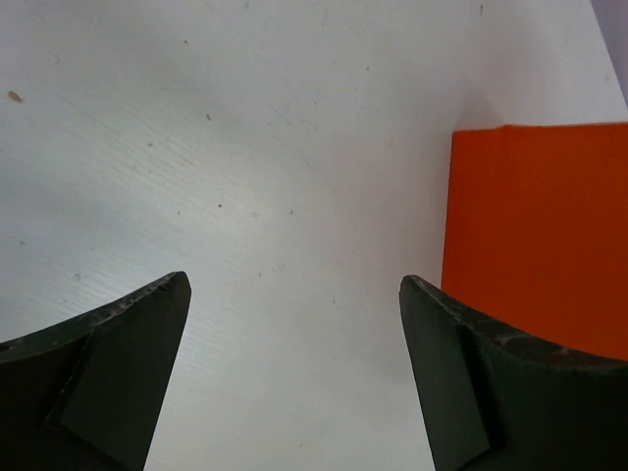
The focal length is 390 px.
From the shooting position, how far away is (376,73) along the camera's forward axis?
0.329 metres

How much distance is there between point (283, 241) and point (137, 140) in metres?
0.128

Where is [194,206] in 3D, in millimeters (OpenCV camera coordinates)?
(-77, -23, 266)

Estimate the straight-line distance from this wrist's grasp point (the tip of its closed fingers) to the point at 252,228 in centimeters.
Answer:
14.9

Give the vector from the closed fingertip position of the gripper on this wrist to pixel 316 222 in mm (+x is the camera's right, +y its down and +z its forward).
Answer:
(14, -31, 173)

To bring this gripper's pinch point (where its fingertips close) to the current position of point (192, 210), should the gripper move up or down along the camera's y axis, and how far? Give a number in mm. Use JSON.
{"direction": "up", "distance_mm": 37}

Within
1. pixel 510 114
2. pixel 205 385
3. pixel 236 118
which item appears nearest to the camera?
pixel 236 118

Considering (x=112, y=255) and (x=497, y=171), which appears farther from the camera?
(x=497, y=171)

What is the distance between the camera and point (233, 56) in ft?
0.859

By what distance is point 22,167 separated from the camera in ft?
0.691

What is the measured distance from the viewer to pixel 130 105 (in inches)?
9.20

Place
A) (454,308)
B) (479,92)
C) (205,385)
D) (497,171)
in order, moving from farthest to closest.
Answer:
(479,92) > (497,171) > (205,385) > (454,308)

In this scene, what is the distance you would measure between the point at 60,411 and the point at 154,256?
0.629 ft

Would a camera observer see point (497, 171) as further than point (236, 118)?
Yes

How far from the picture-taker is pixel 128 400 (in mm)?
102

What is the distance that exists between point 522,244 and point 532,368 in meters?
0.319

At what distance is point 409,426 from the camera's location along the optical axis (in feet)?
1.449

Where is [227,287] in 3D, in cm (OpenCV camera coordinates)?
(-6.0, 3.6, 29.0)

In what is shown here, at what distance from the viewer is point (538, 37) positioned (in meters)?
0.445

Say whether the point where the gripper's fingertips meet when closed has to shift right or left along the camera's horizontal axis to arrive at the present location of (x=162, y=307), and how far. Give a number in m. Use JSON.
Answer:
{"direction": "left", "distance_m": 0.042}

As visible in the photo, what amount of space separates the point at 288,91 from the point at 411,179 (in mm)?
152

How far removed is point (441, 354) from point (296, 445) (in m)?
0.301

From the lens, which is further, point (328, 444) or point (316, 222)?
point (328, 444)

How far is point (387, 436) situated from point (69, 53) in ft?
1.454

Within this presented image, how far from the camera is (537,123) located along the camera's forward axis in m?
0.474

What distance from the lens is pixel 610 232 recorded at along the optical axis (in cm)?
27.9

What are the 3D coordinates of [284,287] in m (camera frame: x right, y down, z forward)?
(-0.018, 0.040, 0.317)
